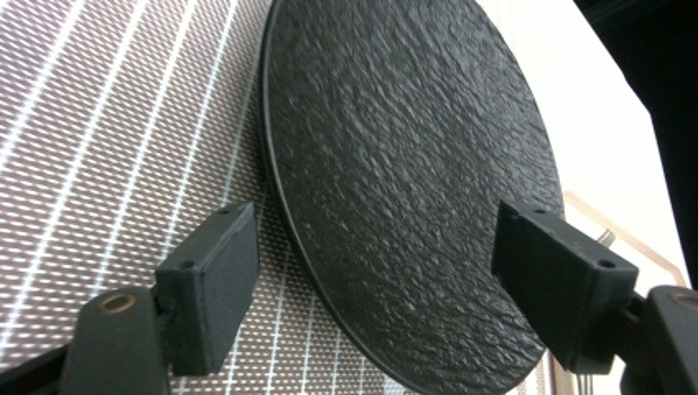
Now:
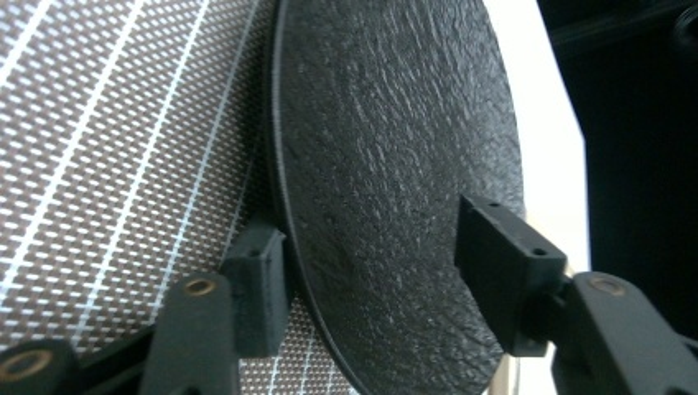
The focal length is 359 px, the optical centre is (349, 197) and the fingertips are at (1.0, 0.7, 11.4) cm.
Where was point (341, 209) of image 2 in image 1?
[348, 211]
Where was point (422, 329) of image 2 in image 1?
[449, 316]
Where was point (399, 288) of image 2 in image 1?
[419, 278]
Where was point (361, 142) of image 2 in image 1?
[363, 152]
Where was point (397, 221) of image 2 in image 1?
[411, 218]
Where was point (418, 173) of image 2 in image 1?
[431, 172]
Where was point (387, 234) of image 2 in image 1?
[401, 230]
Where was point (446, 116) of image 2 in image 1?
[456, 115]
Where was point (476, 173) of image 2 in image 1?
[499, 164]
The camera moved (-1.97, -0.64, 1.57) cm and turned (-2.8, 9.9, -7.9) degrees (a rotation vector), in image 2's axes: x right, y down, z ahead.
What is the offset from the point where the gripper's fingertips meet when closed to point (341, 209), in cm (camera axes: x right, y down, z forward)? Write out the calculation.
Same point in image 1: (348, 211)
Lens distortion: small
Corrected for the turn = (348, 211) rotated by (2.8, -9.9, 7.9) degrees = (285, 189)
Parallax in x = 285 - 341 = -56 px
Pixels from centre = 285 - 349 = -64 px
Depth = (focal length * move right - pixels from centre * move ahead) / parallax = (359 * (-1.97) - (-64) * 1.57) / (-56) = (-707.23 - (-100.48)) / (-56) = -606.75 / (-56) = 10.8 cm
Right of the camera = (x - centre x) * depth / focal length = (341 - 349) * 10.8 / 359 = -0.2 cm
Down from the camera = (y - centre y) * depth / focal length = (209 - 197) * 10.8 / 359 = 0.4 cm
From the fingertips = (right, down, depth) - fingertips = (-0.2, 0.4, 10.8) - (1.0, 0.7, 11.4) = (-1.2, -0.3, -0.6) cm
Between the fingers? yes
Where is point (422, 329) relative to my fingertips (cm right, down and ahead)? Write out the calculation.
Same point in image 1: (449, 316)
Lens distortion: small
Corrected for the turn = (449, 316) rotated by (2.8, -9.9, 7.9) degrees = (369, 302)
Parallax in x = 369 - 422 = -53 px
Pixels from centre = 369 - 349 = 20 px
Depth = (focal length * move right - pixels from centre * move ahead) / parallax = (359 * (-1.97) - 20 * 1.57) / (-53) = (-707.23 - 31.4) / (-53) = -738.63 / (-53) = 13.9 cm
Right of the camera = (x - centre x) * depth / focal length = (422 - 349) * 13.9 / 359 = 2.8 cm
Down from the camera = (y - centre y) * depth / focal length = (329 - 197) * 13.9 / 359 = 5.1 cm
From the fingertips = (right, down, depth) - fingertips = (2.8, 5.1, 13.9) - (1.0, 0.7, 11.4) = (1.8, 4.4, 2.5) cm
Between the fingers? no
